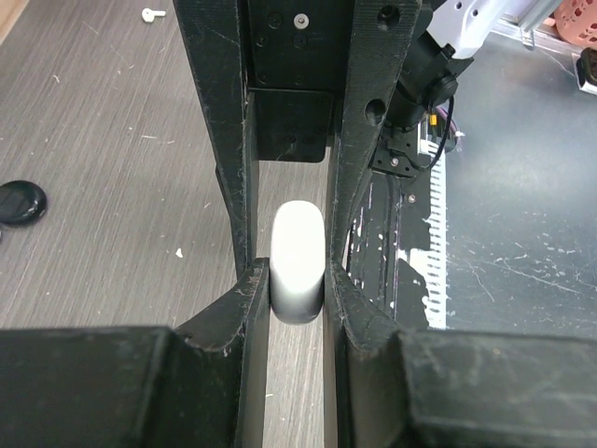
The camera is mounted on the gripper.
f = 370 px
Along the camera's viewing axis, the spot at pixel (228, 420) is 6.9 cm out.
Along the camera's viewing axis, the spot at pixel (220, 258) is 41.0 cm out.
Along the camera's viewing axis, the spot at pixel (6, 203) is 36.5 cm out.
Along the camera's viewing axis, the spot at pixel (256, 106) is 16.9 cm out.
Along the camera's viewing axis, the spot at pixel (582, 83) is 65.5 cm out.
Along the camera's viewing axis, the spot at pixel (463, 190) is 51.4 cm out.
